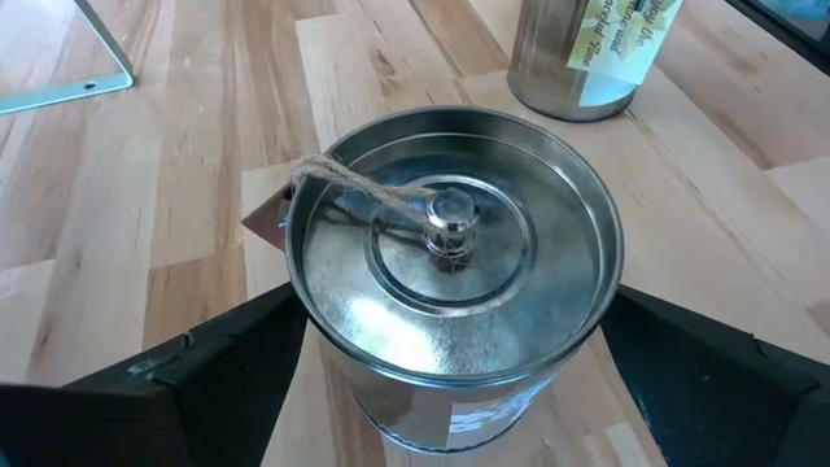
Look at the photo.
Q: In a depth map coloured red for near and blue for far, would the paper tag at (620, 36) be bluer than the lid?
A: Yes
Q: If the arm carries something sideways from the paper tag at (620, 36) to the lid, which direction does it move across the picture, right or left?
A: Left
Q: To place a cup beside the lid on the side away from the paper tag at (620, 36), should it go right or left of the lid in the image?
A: Left
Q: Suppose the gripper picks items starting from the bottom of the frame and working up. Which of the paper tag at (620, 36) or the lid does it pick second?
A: The paper tag
